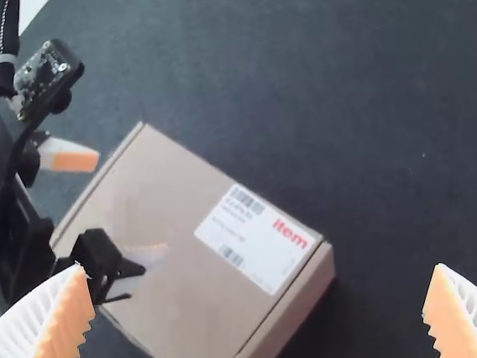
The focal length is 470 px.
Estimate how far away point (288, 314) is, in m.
0.289
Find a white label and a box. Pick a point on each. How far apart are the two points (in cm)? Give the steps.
White label: pixel (255, 235), depth: about 29.2 cm
Box: pixel (206, 274), depth: about 28.8 cm
Gap across the image: about 3.9 cm
Depth gap = 29.2 - 28.8 = 0.4 cm
Total distance = sqrt(gap across the image^2 + depth gap^2) = sqrt(3.9^2 + 0.4^2) = 3.9 cm
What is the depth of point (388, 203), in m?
0.378
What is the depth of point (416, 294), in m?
0.344
